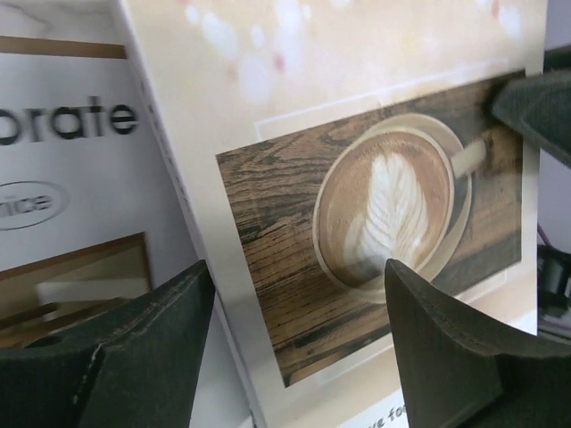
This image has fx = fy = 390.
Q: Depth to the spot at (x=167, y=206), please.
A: 0.161 metres.
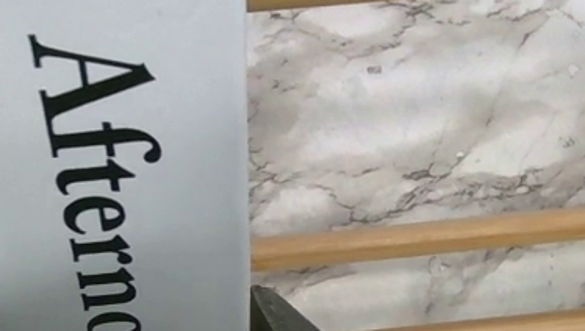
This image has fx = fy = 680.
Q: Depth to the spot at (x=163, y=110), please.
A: 0.083 metres.
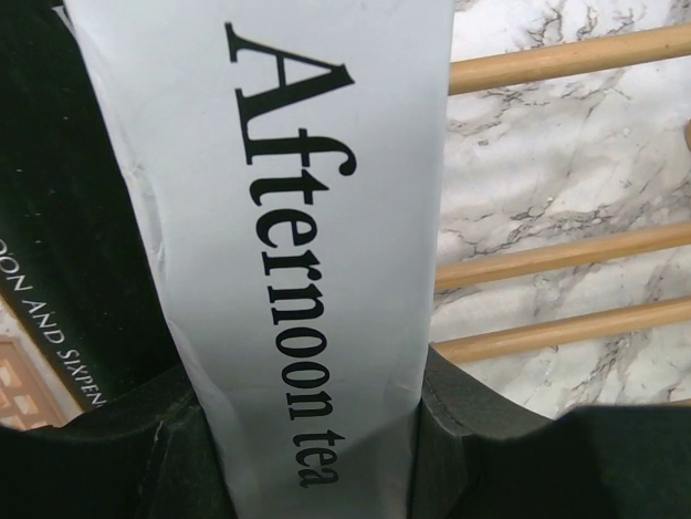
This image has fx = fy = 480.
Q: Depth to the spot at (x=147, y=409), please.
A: 0.077 metres.
